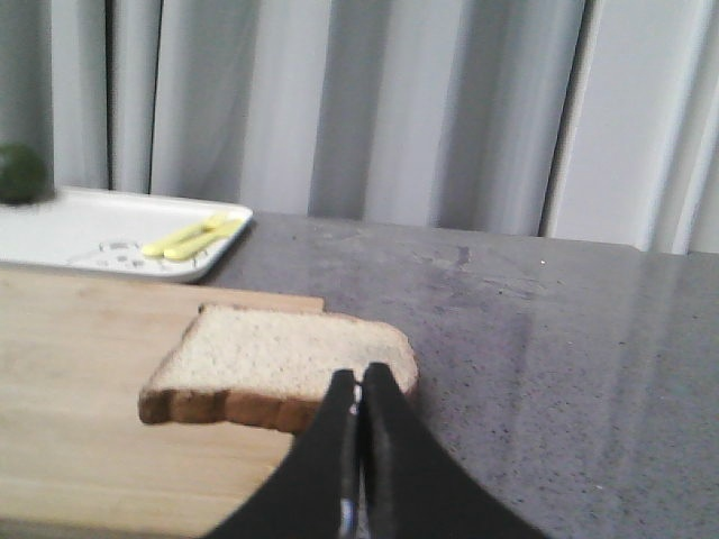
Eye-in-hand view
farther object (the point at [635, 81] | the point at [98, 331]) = the point at [635, 81]
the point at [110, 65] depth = 0.733 m
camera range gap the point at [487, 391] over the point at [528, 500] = 0.093 m
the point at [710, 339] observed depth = 0.472 m
